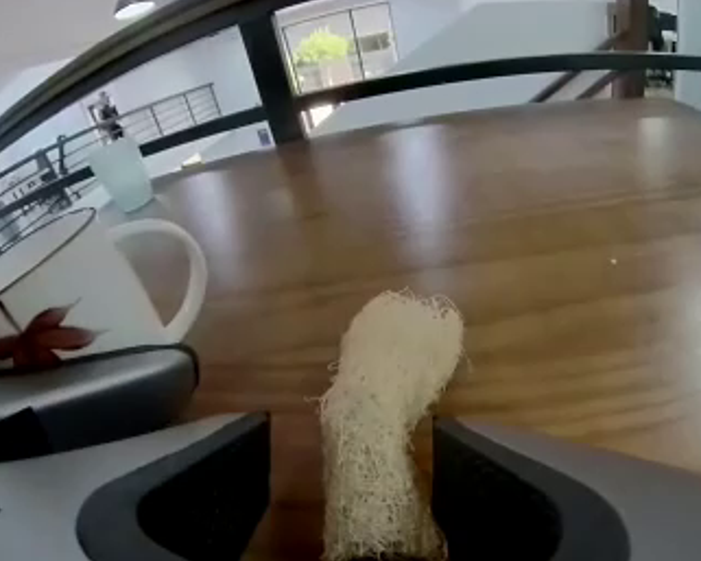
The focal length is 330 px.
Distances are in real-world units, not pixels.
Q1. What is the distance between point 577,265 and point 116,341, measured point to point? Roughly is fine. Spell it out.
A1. twenty-two centimetres

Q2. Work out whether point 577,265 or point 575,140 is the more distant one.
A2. point 575,140

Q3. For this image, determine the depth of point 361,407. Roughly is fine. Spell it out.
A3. ten centimetres

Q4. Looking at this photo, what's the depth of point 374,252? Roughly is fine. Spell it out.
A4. twenty-one centimetres

